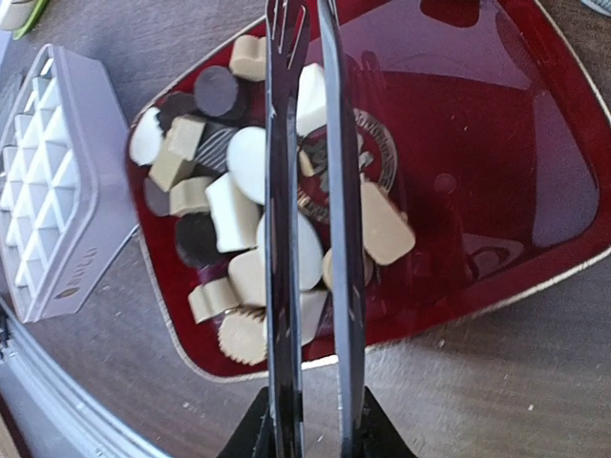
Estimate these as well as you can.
Query: How far is the spot at pixel (111, 32) from me, looking through this camera?
Result: ~226 millimeters.
Query: Need the farther of the spot at pixel (560, 245) and the spot at pixel (120, 104) from the camera.
Result: The spot at pixel (120, 104).
Query: Work out how far the spot at pixel (404, 37) is from the camera's viewpoint.
Result: ~135 millimeters.
Query: Guess how far the spot at pixel (367, 178) is from the lens.
Result: ~143 millimeters.
Query: Estimate, in the real 3D scene, the distance from the spot at pixel (111, 32) to the spot at pixel (391, 207).
Result: ~297 millimeters.
Query: Depth of the spot at pixel (391, 207) from the viewer?
Result: ~123 millimeters.
